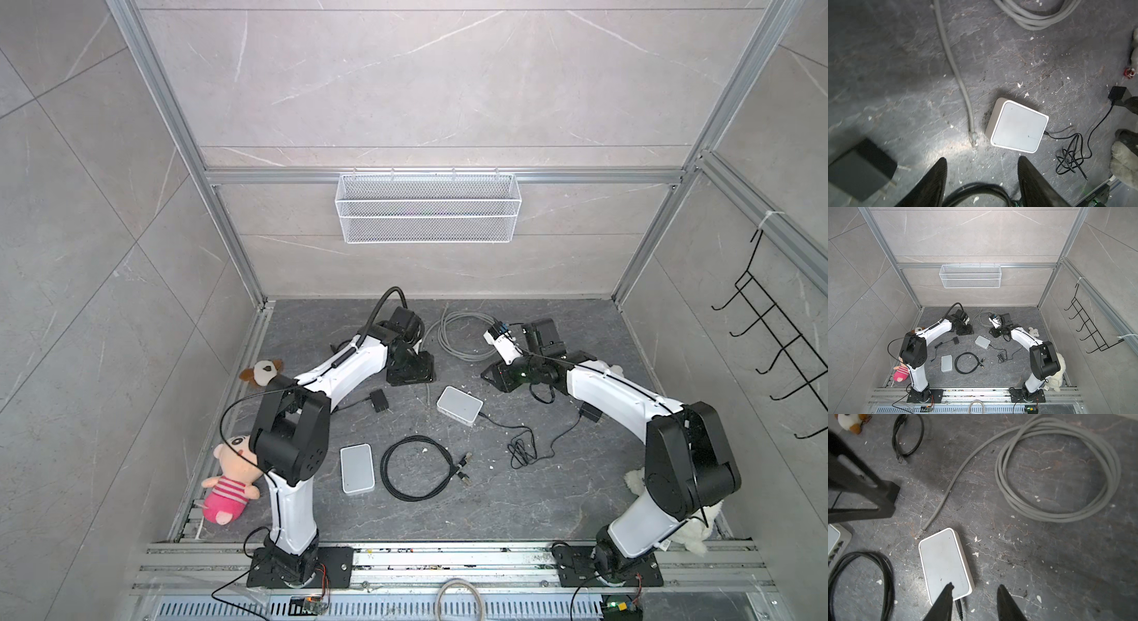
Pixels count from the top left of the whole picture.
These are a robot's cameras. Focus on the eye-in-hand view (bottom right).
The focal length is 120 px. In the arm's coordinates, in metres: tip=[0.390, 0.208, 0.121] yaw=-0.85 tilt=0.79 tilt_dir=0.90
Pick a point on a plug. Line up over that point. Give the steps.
Plug: pixel (920, 533)
Where the gripper would land: (986, 574)
Gap right in the image: about -0.128 m
Gap up in the image: about 0.071 m
Image right, in the arm's axes = (cos(yaw), sin(yaw)) = (cos(-0.85), sin(-0.85)) = (0.660, -0.751)
Image up, in the arm's axes = (-sin(yaw), cos(yaw)) = (0.751, 0.660)
Move = gap right * image right + gap up * image up = -0.128 * (0.660, -0.751) + 0.071 * (0.751, 0.660) = (-0.031, 0.143) m
New position = tip + move = (0.390, 0.208) + (-0.031, 0.143) = (0.359, 0.351) m
Distance to move = sqrt((-0.031)^2 + 0.143^2) = 0.146 m
Lined up before moving (within 0.02 m)? 0.146 >= 0.02, so no
